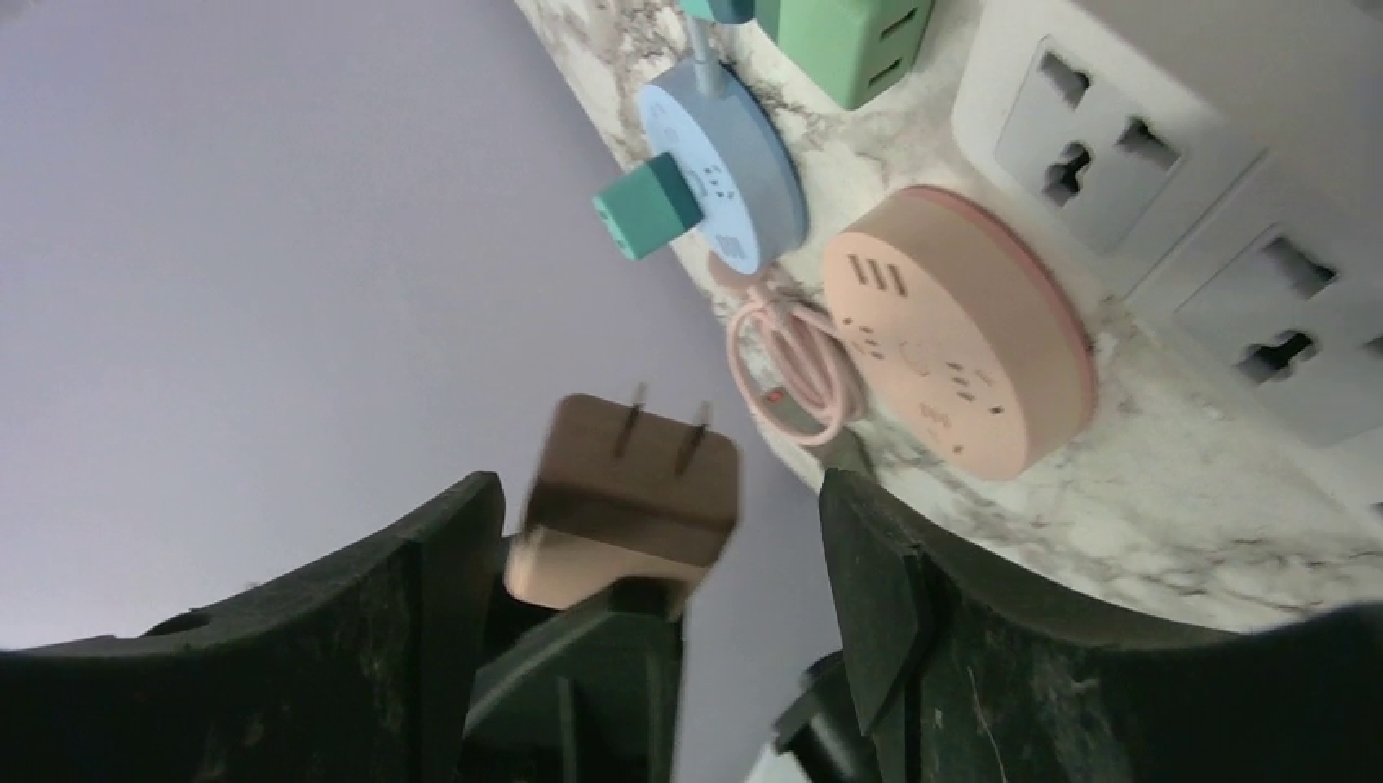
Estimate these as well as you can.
Knock the round pink power strip into the round blue socket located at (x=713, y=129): which way does the round blue socket go on camera, left or right? left
To put the round pink power strip dead centre, is aiming the camera a bit more to the left the correct fix? no
Suppose a cable pulls the round pink power strip and the teal plug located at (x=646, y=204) toward the lens at the same speed. Does the teal plug arrive first? no
When painting this scene from back to front, would the teal plug be painted before the round pink power strip? yes
Measuring in pixels up from the bottom edge of the photo, is the round pink power strip at a greater height than the round blue socket? no
